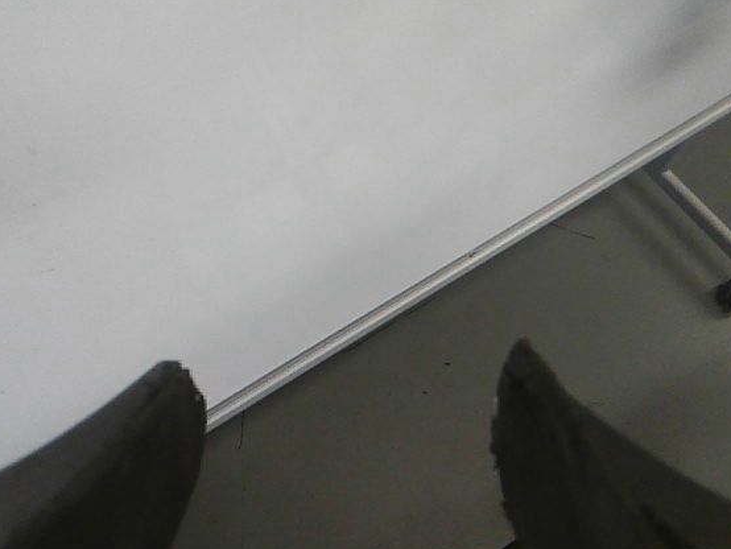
Question: distance from camera to the spot at pixel (58, 362) (centimeters)? A rough figure will do. Return JSON.
Answer: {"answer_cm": 39}

Question: What depth would a depth sensor at the camera report for the spot at pixel (135, 124) (centimeters)? A rough figure will do. Return JSON.
Answer: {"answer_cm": 34}

Question: Depth reading at the spot at pixel (524, 388) (centimeters)? A rough figure will do. Return JSON.
Answer: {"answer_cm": 10}

Question: I'd like the distance from the camera to the spot at pixel (647, 478). Measure in centimeters. A rough figure will do. Return JSON.
Answer: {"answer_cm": 8}

Question: From the camera, how far is the spot at pixel (651, 66) (centimeters)? A rough figure will do. Return JSON.
Answer: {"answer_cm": 51}

